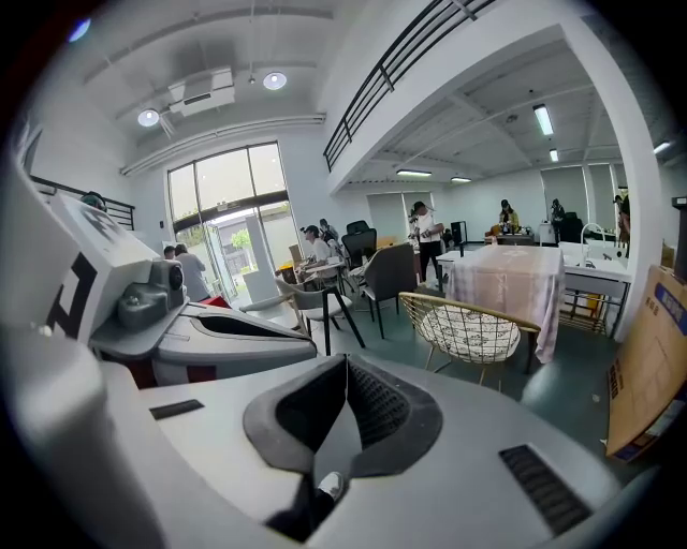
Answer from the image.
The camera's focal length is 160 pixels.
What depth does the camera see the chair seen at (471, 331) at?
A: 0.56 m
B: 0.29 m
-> A: 0.56 m
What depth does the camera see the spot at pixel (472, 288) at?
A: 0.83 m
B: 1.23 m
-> A: 0.83 m
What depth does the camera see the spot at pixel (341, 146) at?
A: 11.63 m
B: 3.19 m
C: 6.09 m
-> B: 3.19 m
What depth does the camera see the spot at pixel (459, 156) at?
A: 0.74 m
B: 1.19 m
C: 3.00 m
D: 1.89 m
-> C: 3.00 m
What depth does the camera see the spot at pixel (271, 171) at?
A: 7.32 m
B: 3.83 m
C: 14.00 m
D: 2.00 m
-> B: 3.83 m
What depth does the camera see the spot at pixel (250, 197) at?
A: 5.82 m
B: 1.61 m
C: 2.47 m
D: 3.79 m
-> D: 3.79 m
